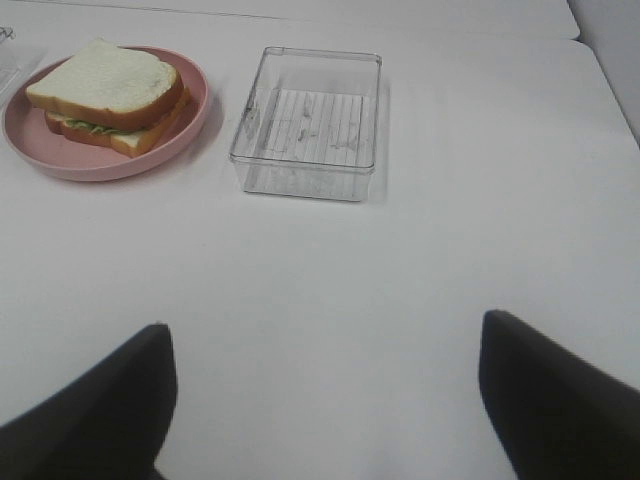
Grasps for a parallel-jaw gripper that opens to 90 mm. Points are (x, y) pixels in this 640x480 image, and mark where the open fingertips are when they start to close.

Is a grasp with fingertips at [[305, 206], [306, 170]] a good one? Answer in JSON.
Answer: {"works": true}

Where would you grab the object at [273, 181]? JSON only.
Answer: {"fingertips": [[239, 110], [271, 115]]}

